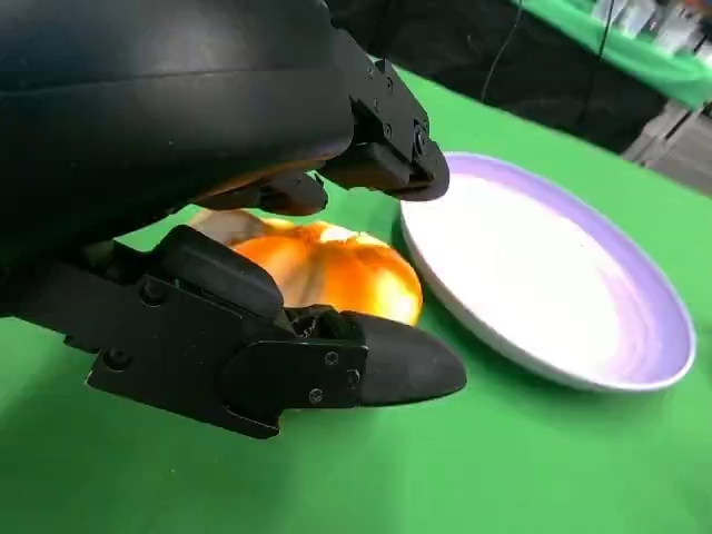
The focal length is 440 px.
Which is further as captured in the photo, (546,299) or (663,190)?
(663,190)

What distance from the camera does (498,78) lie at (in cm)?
90.9

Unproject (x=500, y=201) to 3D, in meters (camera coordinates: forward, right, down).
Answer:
(0.331, 0.104, -0.051)

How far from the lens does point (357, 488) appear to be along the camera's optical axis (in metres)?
0.154

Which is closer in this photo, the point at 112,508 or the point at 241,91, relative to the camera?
the point at 241,91

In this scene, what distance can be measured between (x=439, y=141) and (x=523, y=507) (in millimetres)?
306

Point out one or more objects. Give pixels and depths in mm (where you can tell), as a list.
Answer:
- bread (333,264)
- plate (556,290): 283 mm

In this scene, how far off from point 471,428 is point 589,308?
0.144 meters

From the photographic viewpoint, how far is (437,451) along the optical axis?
0.175 meters

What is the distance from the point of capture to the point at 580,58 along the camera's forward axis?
86.8 cm

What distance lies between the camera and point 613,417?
0.223m

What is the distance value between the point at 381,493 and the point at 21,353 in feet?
0.437

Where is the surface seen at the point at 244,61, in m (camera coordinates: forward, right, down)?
(0.066, -0.018, -0.032)

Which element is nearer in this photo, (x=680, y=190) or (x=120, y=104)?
(x=120, y=104)

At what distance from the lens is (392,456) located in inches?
6.58

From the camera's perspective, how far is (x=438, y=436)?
0.180m

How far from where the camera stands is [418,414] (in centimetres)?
18.4

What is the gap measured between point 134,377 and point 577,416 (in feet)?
0.681
